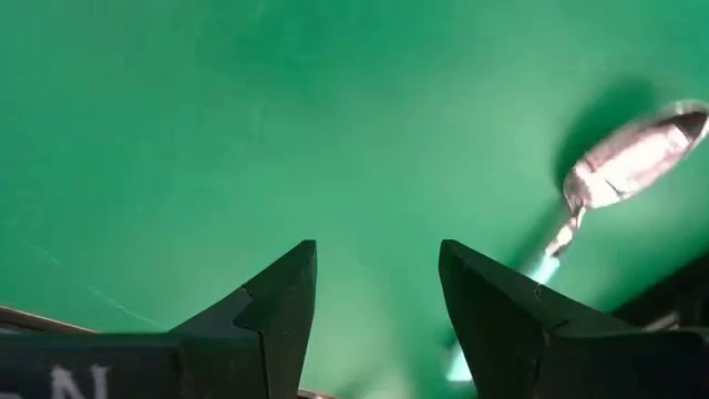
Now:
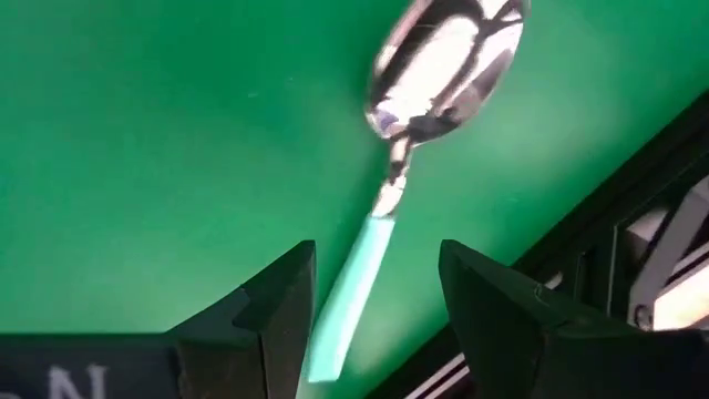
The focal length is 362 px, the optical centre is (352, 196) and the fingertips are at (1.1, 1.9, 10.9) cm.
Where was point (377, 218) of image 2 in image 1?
[548, 255]
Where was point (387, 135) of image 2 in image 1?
[573, 197]
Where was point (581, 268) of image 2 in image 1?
[702, 314]
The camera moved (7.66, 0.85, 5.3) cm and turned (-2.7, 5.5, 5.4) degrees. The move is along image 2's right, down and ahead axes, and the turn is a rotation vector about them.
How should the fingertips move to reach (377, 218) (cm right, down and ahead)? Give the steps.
Same point in image 1: (548, 255)
Lens distortion: small
Corrected for the turn = (548, 255) rotated by (2.7, -5.5, -5.4) degrees = (508, 219)
Disparity in x = 508 - 377 = 131 px
Pixels from centre = 508 - 352 = 156 px
Depth = (focal length * move right - pixels from centre * move ahead) / disparity = (362 * 7.66 - 156 * 5.3) / 131 = (2772.92 - 826.8) / 131 = 1946.12 / 131 = 14.9 cm
Right of the camera = (x - centre x) * depth / focal length = (377 - 352) * 14.9 / 362 = 1.0 cm
Down from the camera = (y - centre y) * depth / focal length = (218 - 196) * 14.9 / 362 = 0.9 cm
From the fingertips = (right, down, depth) - fingertips = (1.0, 0.9, 14.9) - (1.1, 1.9, 10.9) = (-0.1, -1.0, 4.0) cm
Between the fingers? no
